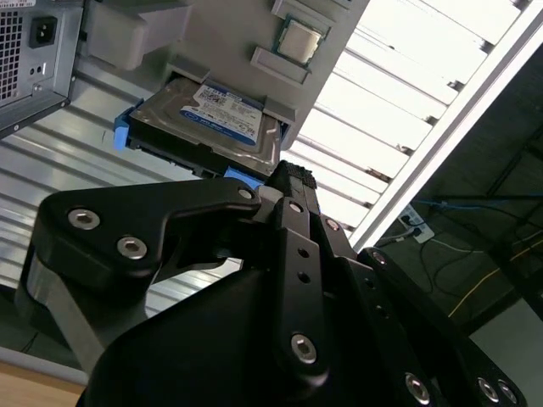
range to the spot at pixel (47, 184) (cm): 42
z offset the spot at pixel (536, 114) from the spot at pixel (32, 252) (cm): 107
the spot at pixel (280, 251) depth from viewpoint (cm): 9
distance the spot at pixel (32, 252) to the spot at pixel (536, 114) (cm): 148
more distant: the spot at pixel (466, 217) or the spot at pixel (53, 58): spot at pixel (466, 217)
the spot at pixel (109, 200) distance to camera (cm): 8
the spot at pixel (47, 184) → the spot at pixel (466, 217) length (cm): 146
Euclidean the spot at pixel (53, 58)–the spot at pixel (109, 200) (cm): 33
